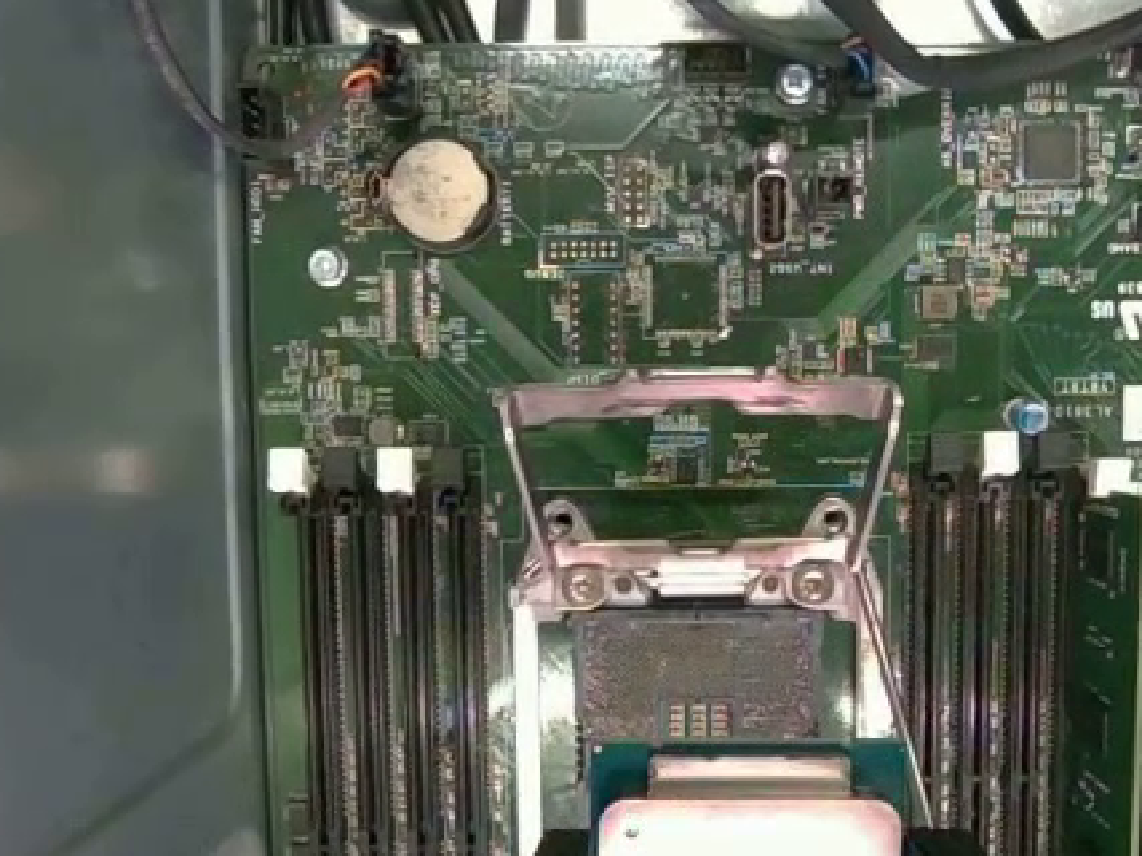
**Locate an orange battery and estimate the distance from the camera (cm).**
I can't spot any orange battery.

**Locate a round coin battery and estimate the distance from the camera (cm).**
(431, 193), 21 centimetres

